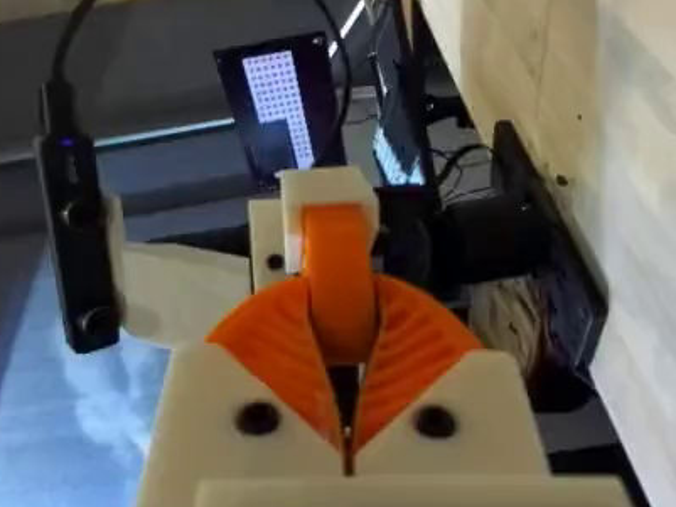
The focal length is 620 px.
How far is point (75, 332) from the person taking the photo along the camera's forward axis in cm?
34.1

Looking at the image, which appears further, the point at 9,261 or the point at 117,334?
the point at 9,261

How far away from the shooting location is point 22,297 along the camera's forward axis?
2852 millimetres

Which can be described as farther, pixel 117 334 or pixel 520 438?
pixel 117 334

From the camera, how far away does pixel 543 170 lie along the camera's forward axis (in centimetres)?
43.7

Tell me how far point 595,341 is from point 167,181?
117.94 inches

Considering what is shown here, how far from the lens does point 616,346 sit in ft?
1.198

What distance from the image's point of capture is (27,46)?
10.276 feet

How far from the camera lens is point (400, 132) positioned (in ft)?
3.016

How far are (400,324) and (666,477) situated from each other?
24.9 cm

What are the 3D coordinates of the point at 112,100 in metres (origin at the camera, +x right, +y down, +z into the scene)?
(-1.207, -0.821, 3.281)

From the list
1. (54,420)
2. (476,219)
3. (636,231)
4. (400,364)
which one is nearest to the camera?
(400,364)

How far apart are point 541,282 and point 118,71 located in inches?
126.07

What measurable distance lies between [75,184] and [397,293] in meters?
0.217

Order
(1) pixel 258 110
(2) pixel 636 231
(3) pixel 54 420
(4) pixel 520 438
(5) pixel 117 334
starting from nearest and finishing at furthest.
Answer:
(4) pixel 520 438
(2) pixel 636 231
(5) pixel 117 334
(1) pixel 258 110
(3) pixel 54 420

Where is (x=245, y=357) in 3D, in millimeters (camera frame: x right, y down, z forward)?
(-23, 26, 151)

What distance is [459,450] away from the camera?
12.6 centimetres

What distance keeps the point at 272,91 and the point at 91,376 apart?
144.0 cm

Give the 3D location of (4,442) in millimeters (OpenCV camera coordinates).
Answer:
(-1326, 751, 2436)

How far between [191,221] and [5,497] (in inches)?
54.47

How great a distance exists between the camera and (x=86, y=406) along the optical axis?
2491 mm

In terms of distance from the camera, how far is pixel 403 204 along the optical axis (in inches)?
15.47

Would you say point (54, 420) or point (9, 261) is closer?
point (54, 420)
